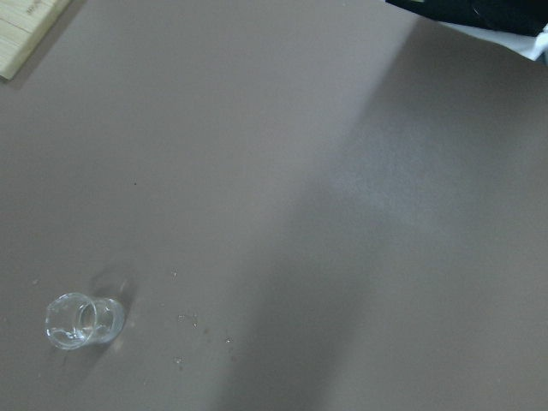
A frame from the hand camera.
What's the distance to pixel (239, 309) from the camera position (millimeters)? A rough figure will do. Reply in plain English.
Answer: It's roughly 409 millimetres from the lens.
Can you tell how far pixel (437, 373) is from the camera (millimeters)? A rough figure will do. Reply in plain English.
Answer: Estimated at 376 millimetres.
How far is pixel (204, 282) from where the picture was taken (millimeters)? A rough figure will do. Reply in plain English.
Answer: Somewhere near 419 millimetres.
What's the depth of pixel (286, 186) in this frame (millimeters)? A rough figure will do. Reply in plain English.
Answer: It's 442 millimetres away.
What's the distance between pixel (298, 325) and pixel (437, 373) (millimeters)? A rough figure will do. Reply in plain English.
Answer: They're about 139 millimetres apart.
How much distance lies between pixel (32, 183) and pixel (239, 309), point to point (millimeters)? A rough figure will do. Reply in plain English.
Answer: About 290 millimetres.
